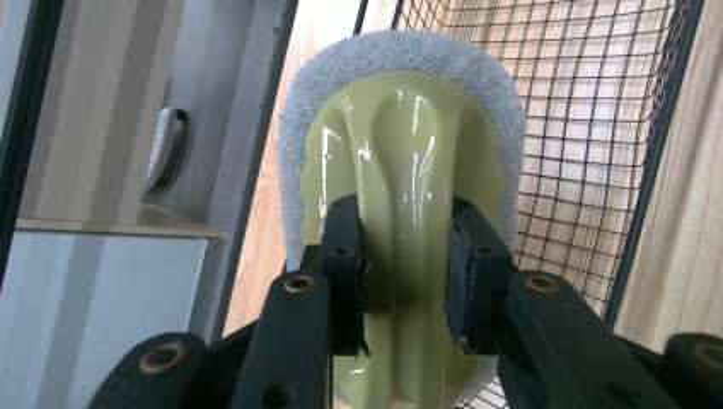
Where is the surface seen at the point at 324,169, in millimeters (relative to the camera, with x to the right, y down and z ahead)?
(-11, -10, 107)

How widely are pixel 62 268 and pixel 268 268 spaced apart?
38.82 inches

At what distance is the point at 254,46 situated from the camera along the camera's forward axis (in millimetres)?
1477

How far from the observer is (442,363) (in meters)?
0.090

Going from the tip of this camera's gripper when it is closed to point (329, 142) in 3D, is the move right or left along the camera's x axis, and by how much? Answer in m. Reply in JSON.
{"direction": "left", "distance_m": 0.018}

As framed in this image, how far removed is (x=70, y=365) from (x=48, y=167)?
1.893 feet

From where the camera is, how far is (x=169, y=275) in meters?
1.274

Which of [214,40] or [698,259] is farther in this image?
[214,40]

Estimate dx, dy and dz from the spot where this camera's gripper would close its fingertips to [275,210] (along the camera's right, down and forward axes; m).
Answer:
(-0.101, -0.002, 0.278)

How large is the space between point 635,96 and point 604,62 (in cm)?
2.9

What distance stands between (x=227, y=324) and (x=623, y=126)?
16.09 inches

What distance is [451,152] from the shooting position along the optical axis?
0.087m

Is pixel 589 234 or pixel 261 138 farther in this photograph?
pixel 261 138

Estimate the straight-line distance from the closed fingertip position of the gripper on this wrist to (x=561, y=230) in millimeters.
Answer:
164

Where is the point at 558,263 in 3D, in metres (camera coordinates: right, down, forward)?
(0.122, 0.036, 0.228)

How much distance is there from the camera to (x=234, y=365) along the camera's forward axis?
67 mm

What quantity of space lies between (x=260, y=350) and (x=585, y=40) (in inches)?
10.53

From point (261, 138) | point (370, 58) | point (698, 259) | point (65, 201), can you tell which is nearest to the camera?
point (370, 58)

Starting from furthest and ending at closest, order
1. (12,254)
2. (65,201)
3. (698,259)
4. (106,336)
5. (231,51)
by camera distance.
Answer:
(231,51) > (106,336) > (65,201) > (12,254) > (698,259)

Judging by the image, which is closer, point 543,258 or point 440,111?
point 440,111

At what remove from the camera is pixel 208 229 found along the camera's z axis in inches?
56.94

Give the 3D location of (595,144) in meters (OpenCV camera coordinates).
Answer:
(0.142, -0.037, 0.223)

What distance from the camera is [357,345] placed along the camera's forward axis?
0.266ft

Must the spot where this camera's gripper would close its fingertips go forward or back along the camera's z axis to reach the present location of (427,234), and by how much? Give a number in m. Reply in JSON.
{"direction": "back", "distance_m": 0.026}

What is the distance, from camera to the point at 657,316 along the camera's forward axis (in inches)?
7.85

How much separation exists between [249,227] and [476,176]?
0.347 metres

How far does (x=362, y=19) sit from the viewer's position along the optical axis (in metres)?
0.342
